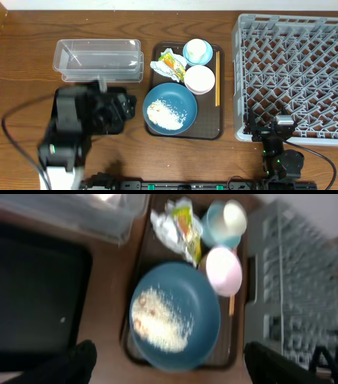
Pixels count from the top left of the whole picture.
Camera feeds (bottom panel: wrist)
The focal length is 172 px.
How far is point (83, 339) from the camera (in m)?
0.280
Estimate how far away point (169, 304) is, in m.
0.369
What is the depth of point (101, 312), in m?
0.301
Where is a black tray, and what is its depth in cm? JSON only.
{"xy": [36, 294], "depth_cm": 25.8}
